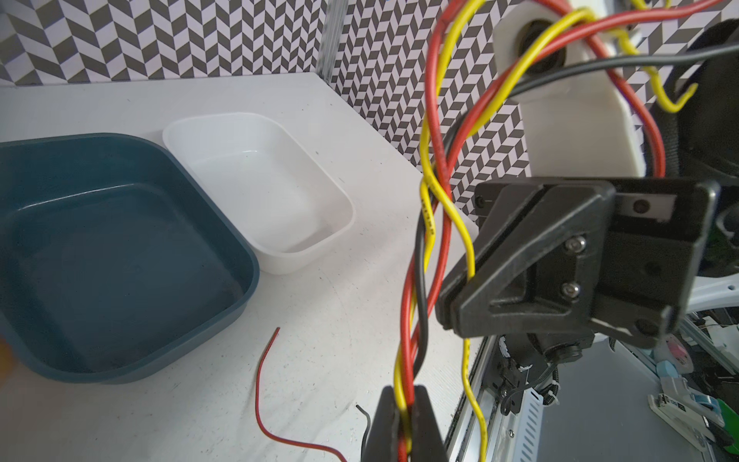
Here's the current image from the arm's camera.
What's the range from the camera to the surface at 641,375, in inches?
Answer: 25.1 inches
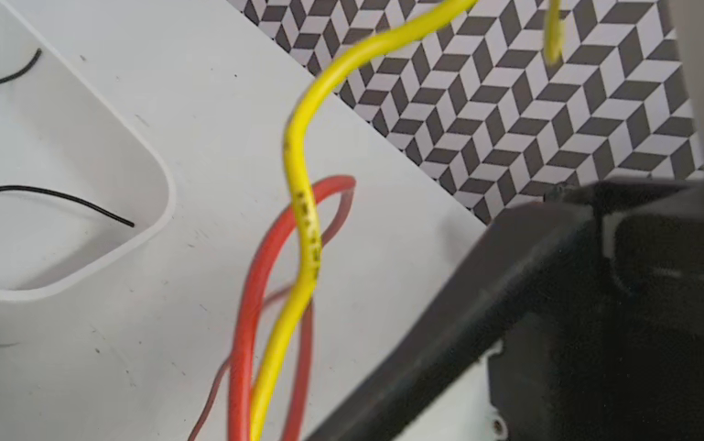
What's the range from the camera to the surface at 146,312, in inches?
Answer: 16.6 inches
